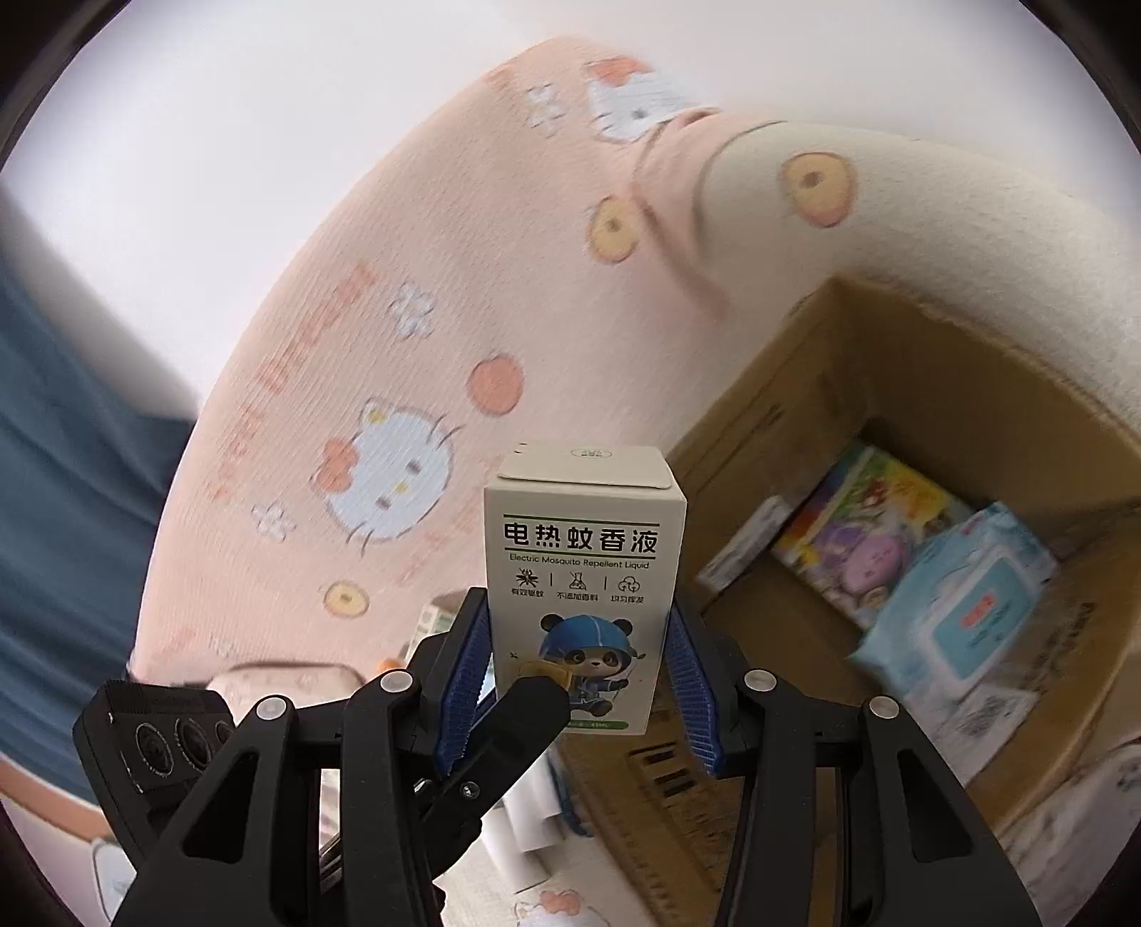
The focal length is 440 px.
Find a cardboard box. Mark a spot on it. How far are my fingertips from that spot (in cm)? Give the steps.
Where the fingertips would meet: at (572, 603), depth ~ 12.9 cm
Cardboard box: at (584, 526), depth ~ 10.2 cm
Ahead = object depth - fingertip depth = 10.2 - 12.9 = -2.7 cm
Right of the fingertips ~ 0.2 cm
Down from the fingertips ~ -2.6 cm
Distance = sqrt(ahead**2 + right**2 + down**2) = sqrt((-2.7)**2 + 0.2**2 + (-2.6)**2) = 3.8 cm
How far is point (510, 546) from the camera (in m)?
0.105
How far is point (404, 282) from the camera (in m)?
0.396
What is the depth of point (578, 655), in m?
0.112
